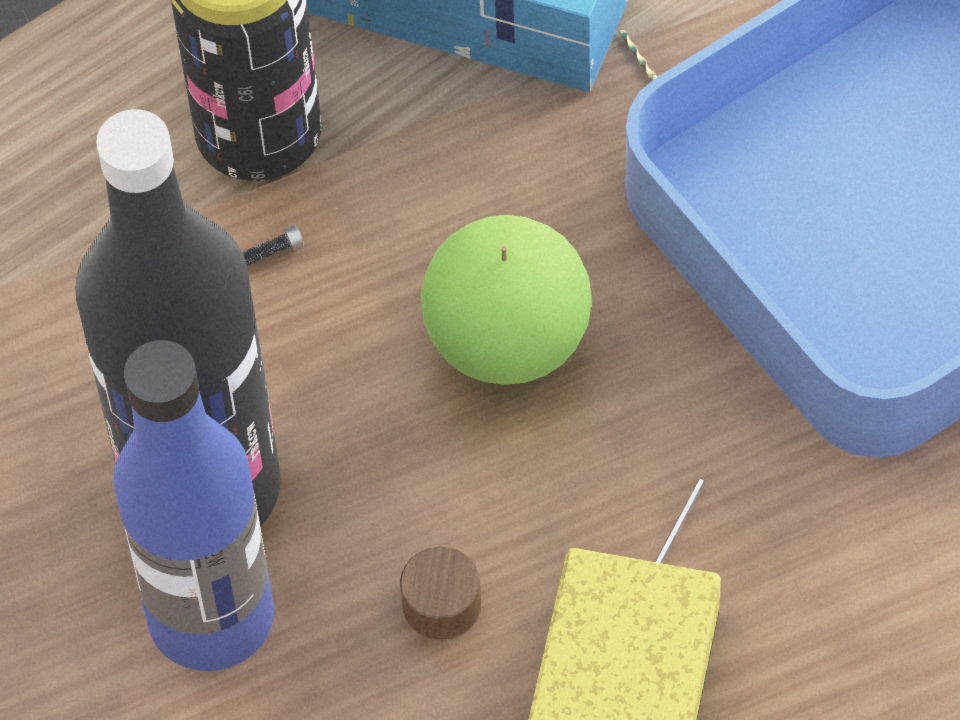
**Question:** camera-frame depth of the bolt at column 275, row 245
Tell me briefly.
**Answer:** 188 cm or so.

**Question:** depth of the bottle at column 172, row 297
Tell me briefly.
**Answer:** 163 cm or so.

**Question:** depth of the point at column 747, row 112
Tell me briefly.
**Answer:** 192 cm or so.

